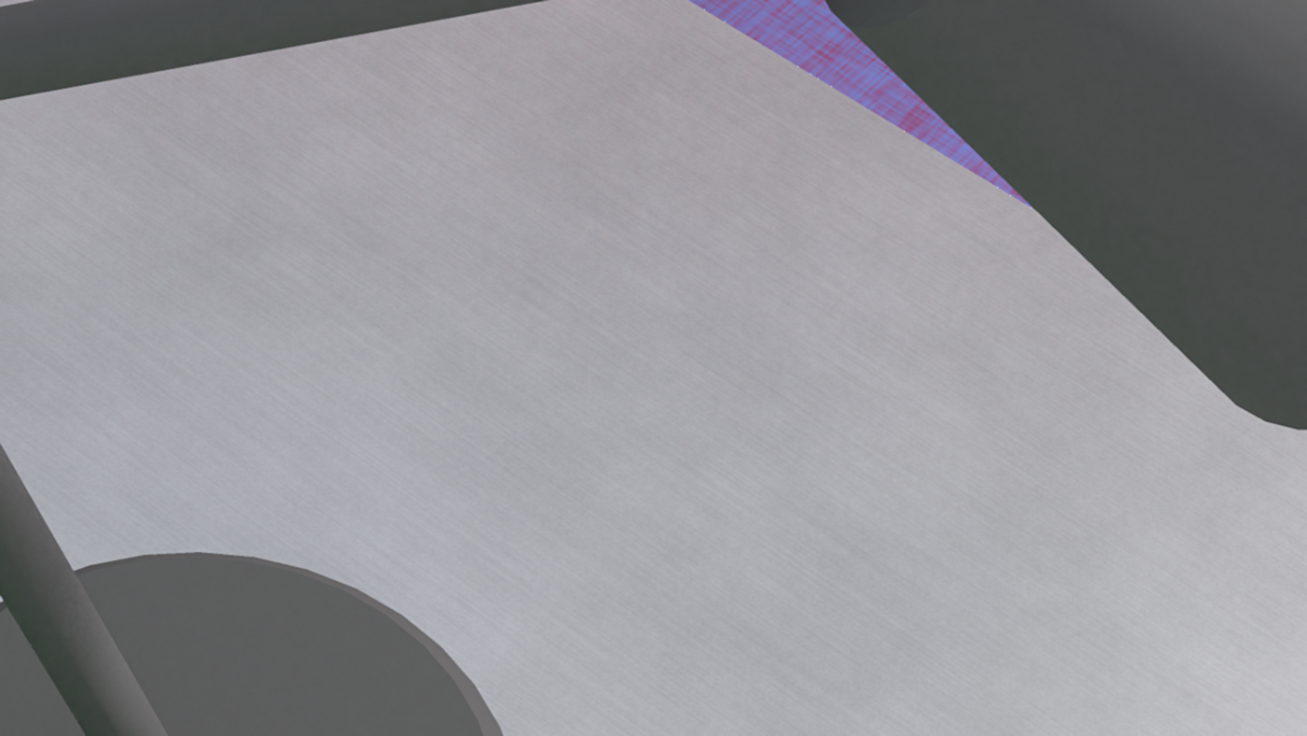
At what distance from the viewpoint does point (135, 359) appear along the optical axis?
24.59 inches

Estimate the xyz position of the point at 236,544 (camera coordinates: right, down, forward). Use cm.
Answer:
(-8.2, 3.5, 59.7)

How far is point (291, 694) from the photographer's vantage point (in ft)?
1.82

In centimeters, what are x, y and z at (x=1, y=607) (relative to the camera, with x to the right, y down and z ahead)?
(-12.0, 4.4, 56.1)

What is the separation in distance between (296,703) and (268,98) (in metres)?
0.18

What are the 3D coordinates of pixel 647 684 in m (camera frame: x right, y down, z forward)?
(-0.001, 0.061, 0.588)

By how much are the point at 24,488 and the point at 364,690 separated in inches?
4.19

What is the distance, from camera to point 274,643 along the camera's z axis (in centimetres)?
56.1

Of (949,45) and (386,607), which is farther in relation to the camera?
(386,607)

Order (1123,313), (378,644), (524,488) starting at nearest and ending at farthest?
(378,644) < (524,488) < (1123,313)

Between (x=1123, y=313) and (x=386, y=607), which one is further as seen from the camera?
(x=1123, y=313)

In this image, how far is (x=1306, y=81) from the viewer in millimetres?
385

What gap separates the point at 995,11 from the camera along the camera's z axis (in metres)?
0.38

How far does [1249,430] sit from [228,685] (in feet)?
0.76

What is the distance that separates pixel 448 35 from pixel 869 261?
11.2 centimetres

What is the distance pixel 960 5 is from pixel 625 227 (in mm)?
295

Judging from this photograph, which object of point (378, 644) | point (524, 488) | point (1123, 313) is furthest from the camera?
point (1123, 313)

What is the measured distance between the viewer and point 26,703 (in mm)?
546

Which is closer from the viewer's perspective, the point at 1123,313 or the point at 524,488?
the point at 524,488

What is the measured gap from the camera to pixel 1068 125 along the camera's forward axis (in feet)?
1.27

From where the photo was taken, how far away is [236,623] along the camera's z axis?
22.16 inches

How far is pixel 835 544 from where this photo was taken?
2.022 feet

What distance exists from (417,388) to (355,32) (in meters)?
0.24
